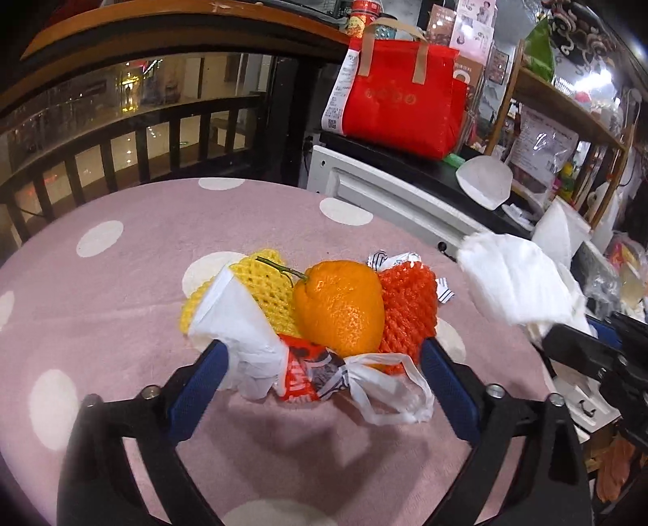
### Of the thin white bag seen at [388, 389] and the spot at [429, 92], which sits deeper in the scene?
The spot at [429, 92] is the farther one.

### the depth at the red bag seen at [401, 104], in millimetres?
It's roughly 382 millimetres from the lens.

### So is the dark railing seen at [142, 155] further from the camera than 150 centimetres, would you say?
no

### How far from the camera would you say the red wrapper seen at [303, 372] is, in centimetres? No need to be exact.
About 12 centimetres from the camera.

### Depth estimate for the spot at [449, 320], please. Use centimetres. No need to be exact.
It's about 21 centimetres away.

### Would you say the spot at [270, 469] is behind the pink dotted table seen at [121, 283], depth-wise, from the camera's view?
no

